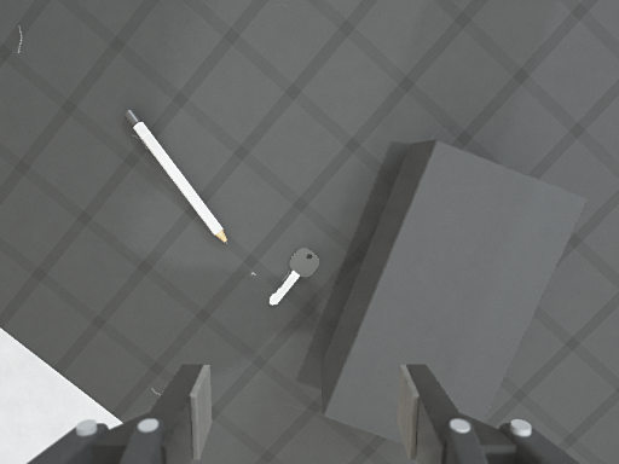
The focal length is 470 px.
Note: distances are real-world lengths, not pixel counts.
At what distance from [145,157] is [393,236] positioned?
177 millimetres

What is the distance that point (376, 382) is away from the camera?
273 millimetres

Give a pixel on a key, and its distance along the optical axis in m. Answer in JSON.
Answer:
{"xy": [299, 270], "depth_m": 0.329}

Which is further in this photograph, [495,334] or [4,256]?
[4,256]

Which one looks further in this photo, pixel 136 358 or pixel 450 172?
pixel 136 358

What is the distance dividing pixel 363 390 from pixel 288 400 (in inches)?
3.69

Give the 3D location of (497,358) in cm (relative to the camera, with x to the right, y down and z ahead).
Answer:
(10.8, 7.3, 27.0)

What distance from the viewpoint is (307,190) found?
0.324 metres

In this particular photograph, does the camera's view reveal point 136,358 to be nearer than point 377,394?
No

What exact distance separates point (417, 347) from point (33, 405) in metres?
1.208

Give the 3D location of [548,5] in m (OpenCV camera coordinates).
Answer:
(0.155, -0.147, 0.305)

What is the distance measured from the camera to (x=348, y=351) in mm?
272

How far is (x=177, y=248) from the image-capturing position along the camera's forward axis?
1.086 feet

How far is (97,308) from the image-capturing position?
33.8 centimetres

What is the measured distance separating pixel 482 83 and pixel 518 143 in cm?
4.7

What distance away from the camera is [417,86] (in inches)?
12.32

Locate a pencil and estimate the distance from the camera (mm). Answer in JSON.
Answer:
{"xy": [174, 173], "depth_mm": 316}

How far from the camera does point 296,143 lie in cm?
31.9

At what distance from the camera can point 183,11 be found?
30.7cm
